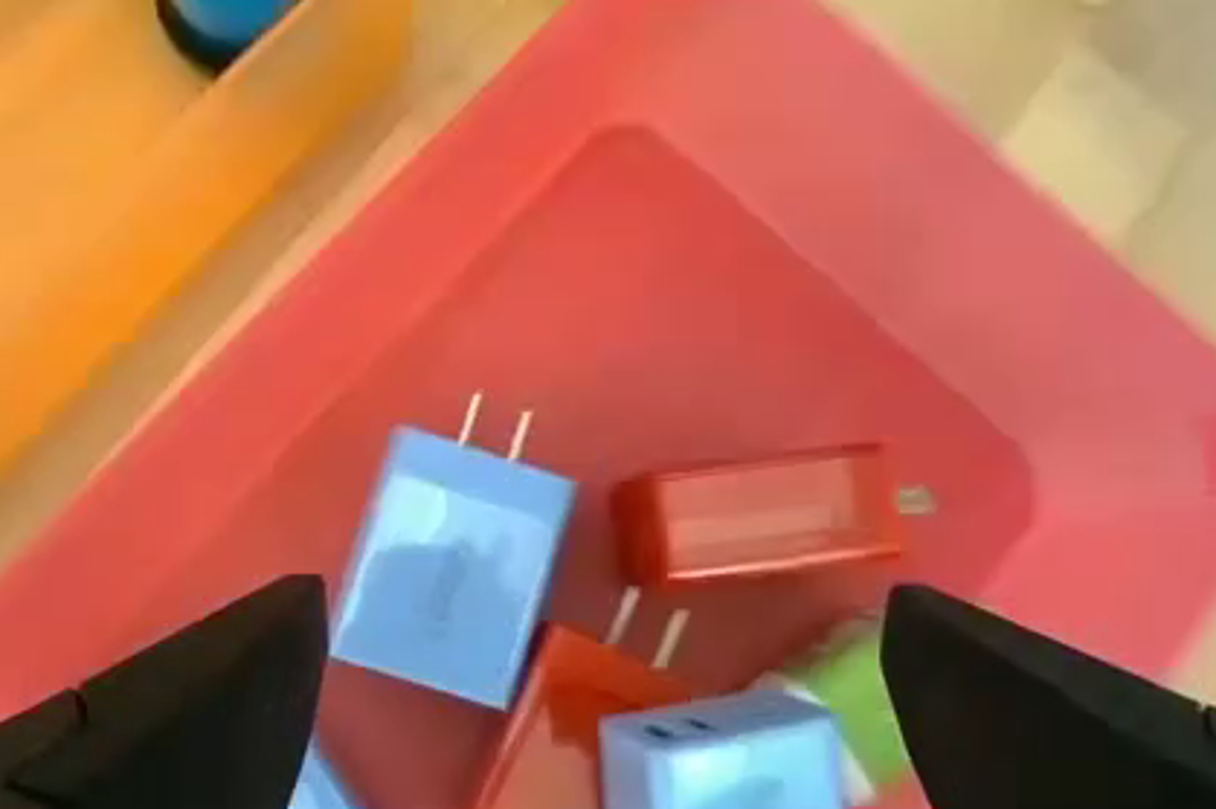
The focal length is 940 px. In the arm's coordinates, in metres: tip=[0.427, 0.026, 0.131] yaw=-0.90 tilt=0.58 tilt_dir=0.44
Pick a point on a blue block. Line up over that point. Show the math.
Blue block: pixel (457, 563)
Spot straight below the gripper: (491, 638)
Gap right in the image ≈ -0.008 m
Gap up in the image ≈ 0.017 m
Image right, in the arm's axes = (cos(yaw), sin(yaw)) = (cos(-0.90), sin(-0.90)) = (0.622, -0.783)
Image up, in the arm's axes = (-sin(yaw), cos(yaw)) = (0.783, 0.622)
Move = gap right · image right + gap up · image up = -0.008 · (0.622, -0.783) + 0.017 · (0.783, 0.622) = (0.008, 0.017) m
Goal = tip + move = (0.427, 0.026) + (0.008, 0.017) = (0.435, 0.043) m
Length of the move = √(0.008² + 0.017²) = 0.019 m
Already lined up (within 0.02 m)? 0.019 < 0.02, so yes
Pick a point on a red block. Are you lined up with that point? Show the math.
Red block: pixel (549, 752)
Spot straight below the gripper: (491, 638)
Gap right in the image ≈ 0.013 m
Gap up in the image ≈ -0.026 m
Image right, in the arm's axes = (cos(yaw), sin(yaw)) = (cos(-0.90), sin(-0.90)) = (0.622, -0.783)
Image up, in the arm's axes = (-sin(yaw), cos(yaw)) = (0.783, 0.622)
Move = gap right · image right + gap up · image up = 0.013 · (0.622, -0.783) + (-0.026) · (0.783, 0.622) = (-0.012, -0.026) m
Goal = tip + move = (0.427, 0.026) + (-0.012, -0.026) = (0.415, 0.000) m
Length of the move = √((-0.012)² + (-0.026)²) = 0.029 m
Lined up (within 0.02 m)? 0.029 ≥ 0.02, so no
